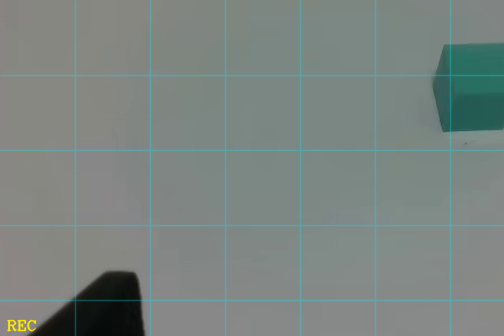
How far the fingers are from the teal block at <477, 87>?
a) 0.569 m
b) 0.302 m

b)

